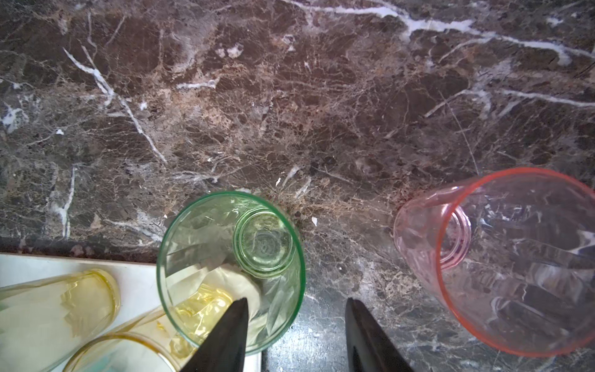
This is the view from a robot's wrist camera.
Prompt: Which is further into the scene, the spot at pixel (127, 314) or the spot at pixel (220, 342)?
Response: The spot at pixel (127, 314)

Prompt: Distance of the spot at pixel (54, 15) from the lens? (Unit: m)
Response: Roughly 0.231 m

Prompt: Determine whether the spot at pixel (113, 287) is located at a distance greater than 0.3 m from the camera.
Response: No

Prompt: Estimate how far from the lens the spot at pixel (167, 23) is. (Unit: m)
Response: Roughly 0.218 m

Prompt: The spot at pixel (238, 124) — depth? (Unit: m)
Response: Roughly 0.209 m

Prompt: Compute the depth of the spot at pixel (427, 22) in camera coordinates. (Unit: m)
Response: Roughly 0.193 m

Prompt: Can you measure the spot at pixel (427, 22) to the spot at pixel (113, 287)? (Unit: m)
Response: Roughly 0.384 m

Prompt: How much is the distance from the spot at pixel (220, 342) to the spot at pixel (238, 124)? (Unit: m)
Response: Roughly 0.181 m

